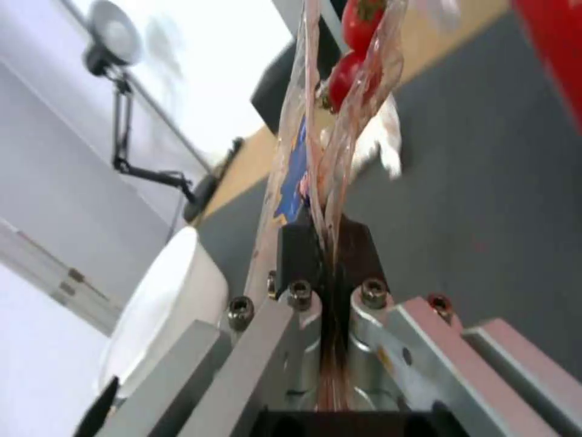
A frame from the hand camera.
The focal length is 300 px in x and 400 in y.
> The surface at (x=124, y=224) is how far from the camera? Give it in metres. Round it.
roughly 1.28 m
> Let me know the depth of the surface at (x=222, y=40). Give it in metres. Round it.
roughly 0.83 m
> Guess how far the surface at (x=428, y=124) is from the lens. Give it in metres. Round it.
roughly 0.37 m
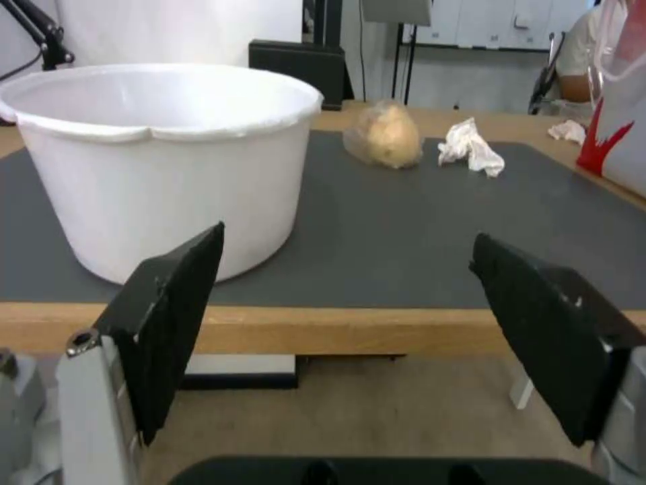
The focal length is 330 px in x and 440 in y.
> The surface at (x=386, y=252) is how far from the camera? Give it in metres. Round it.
roughly 0.29 m
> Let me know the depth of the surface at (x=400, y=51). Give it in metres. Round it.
roughly 2.85 m
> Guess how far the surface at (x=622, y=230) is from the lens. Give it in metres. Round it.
roughly 0.35 m
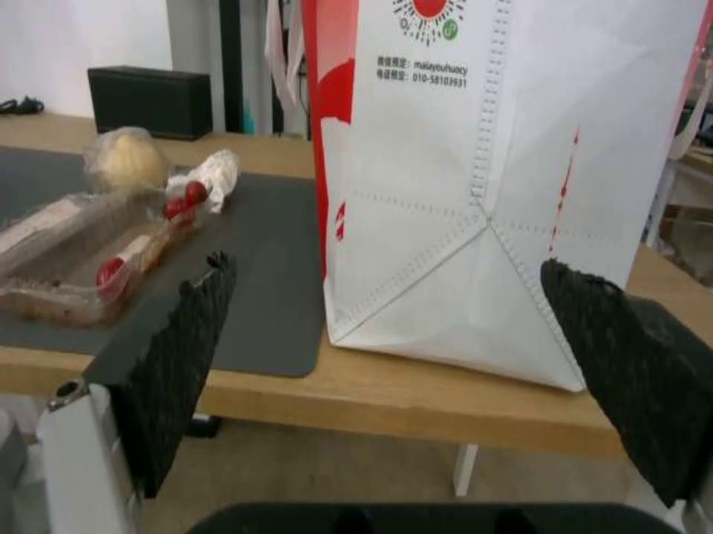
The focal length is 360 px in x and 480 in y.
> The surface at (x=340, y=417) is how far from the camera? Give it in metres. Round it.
roughly 0.26 m
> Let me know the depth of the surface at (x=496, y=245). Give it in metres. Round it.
roughly 0.24 m
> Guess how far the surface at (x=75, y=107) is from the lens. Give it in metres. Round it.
roughly 0.87 m
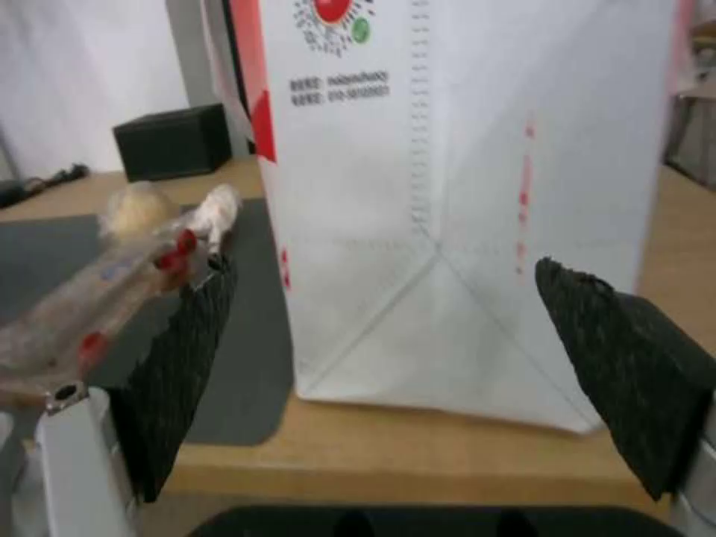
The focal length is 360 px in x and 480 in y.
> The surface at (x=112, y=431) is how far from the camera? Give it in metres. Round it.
roughly 0.07 m
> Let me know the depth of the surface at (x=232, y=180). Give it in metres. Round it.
roughly 0.72 m
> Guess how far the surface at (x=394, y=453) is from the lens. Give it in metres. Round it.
roughly 0.23 m
